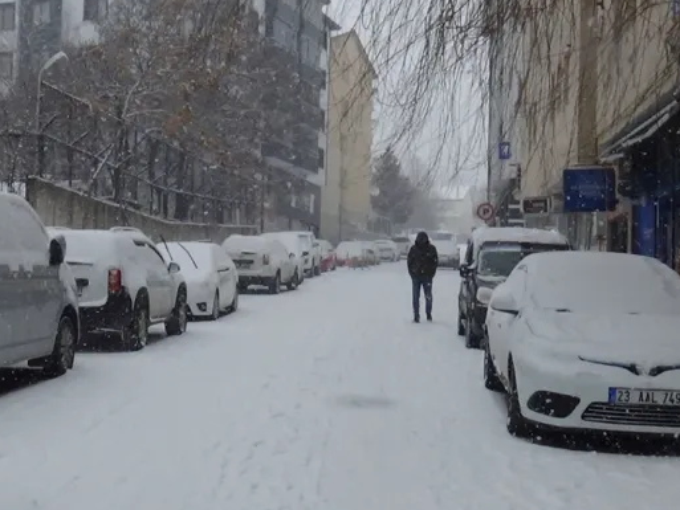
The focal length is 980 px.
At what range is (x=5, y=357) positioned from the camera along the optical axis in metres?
9.22

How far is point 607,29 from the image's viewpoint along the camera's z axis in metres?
9.60

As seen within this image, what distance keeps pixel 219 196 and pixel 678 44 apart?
34.1 metres

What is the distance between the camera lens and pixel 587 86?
9782 millimetres

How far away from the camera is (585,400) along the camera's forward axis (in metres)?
7.53

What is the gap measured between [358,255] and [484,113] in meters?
47.5

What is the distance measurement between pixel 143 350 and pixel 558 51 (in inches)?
283

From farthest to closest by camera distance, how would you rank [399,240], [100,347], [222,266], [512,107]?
[399,240] → [222,266] → [100,347] → [512,107]

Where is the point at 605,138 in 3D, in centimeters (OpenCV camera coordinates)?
(532, -234, 2007)

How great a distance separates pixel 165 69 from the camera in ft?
93.6

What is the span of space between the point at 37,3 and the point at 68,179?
37.7m

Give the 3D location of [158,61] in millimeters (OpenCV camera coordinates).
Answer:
(-5299, -5648, 28538)

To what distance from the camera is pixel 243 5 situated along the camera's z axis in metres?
8.07

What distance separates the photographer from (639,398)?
7457 millimetres

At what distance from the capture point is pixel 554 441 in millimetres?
8049

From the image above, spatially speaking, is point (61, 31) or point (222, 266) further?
point (61, 31)

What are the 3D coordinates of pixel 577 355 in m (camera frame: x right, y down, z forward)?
(1.83, 0.78, 7.69)

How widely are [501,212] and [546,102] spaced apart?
3618cm

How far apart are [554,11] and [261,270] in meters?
20.4

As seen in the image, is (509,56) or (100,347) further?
(100,347)

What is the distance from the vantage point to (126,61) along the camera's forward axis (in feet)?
97.9

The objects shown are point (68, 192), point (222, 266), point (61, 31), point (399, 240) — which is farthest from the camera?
point (399, 240)
